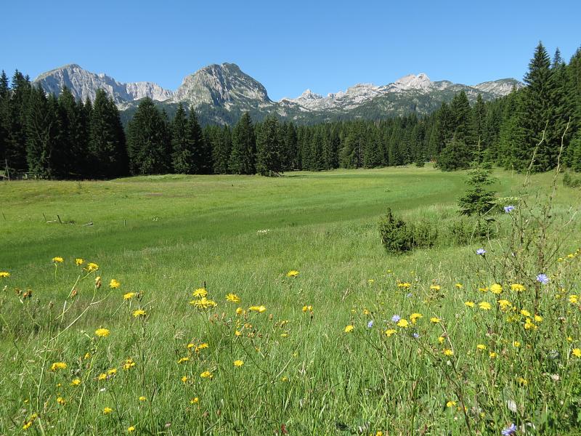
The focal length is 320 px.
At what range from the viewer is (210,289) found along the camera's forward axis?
894cm

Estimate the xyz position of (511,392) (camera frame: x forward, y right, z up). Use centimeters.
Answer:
(187, 128, -100)

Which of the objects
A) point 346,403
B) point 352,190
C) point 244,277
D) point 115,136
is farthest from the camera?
point 115,136

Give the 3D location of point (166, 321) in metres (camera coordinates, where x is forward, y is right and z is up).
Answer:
(5.22, -1.99, -1.67)

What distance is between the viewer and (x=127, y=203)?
3634 cm

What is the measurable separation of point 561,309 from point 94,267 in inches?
172

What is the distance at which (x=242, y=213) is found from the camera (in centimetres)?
3116

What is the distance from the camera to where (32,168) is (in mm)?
60719

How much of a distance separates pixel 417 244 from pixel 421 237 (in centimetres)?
34

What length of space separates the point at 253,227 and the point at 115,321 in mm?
17426

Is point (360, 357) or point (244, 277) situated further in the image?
point (244, 277)

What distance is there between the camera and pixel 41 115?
5944 centimetres

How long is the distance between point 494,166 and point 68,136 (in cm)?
8747

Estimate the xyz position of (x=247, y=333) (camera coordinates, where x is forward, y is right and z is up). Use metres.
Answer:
(3.46, -0.46, -1.23)

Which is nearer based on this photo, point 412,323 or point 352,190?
point 412,323

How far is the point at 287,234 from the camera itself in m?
19.3

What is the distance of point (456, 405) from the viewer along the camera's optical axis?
1.79 meters

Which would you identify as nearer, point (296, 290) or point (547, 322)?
point (547, 322)

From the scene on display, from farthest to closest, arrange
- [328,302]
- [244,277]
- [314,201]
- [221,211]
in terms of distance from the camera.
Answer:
[314,201], [221,211], [244,277], [328,302]

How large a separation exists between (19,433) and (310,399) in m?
1.88

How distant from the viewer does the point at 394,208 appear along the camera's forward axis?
30703 millimetres

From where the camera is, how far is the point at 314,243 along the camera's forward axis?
53.9 feet

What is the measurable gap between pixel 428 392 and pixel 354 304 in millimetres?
3234
